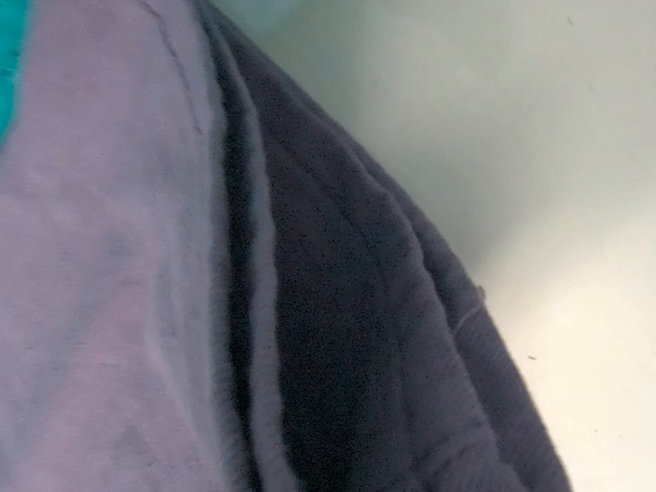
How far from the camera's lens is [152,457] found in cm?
17.0

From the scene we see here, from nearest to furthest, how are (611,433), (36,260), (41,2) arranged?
(611,433), (41,2), (36,260)

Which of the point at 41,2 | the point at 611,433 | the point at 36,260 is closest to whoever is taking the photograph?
the point at 611,433

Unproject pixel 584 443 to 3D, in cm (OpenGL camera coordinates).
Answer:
(7.2, -5.2, -12.8)

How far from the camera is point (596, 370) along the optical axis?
0.127 metres

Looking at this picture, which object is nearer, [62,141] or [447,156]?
[447,156]

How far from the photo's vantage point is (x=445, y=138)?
5.47 inches

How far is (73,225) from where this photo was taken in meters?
0.169

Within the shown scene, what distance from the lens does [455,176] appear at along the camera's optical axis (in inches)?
5.44

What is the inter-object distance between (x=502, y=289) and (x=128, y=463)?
144 millimetres

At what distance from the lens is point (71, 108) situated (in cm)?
15.7

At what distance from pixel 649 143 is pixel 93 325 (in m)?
0.181

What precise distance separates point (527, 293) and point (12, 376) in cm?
19.1

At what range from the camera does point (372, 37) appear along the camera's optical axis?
14.5 cm

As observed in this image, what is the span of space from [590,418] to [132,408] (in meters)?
0.150

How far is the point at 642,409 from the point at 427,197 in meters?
0.080

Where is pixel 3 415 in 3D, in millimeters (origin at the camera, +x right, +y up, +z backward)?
(-130, -64, -195)

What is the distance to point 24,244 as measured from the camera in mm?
177

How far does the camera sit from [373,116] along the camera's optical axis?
0.479 ft

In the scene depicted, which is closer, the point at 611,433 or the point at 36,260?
the point at 611,433

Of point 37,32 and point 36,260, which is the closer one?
point 37,32

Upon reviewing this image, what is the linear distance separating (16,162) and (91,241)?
1.42 inches

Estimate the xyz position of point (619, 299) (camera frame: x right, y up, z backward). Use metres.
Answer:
(0.078, -0.014, -0.124)
